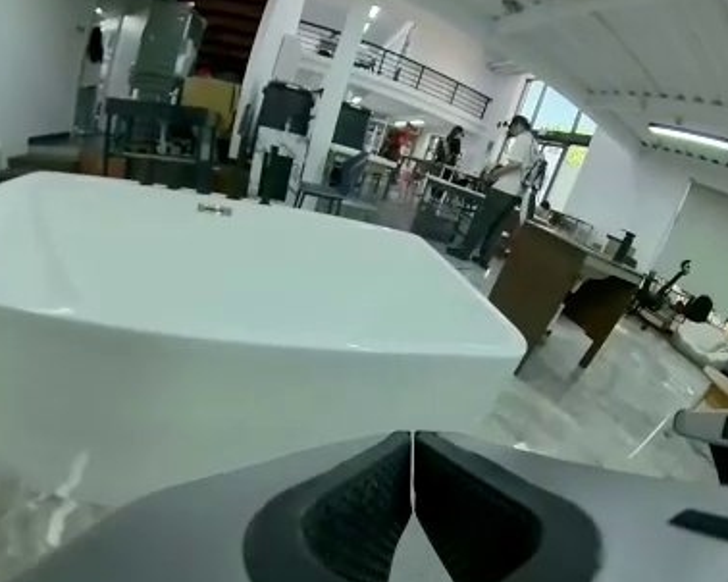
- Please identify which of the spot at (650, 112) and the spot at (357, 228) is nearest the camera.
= spot at (357, 228)
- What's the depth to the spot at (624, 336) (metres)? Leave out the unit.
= 2.54
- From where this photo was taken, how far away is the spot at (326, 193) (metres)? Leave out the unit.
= 2.26
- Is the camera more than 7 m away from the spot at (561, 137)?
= no
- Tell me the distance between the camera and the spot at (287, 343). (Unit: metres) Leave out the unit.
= 0.36
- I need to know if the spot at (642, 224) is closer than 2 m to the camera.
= no
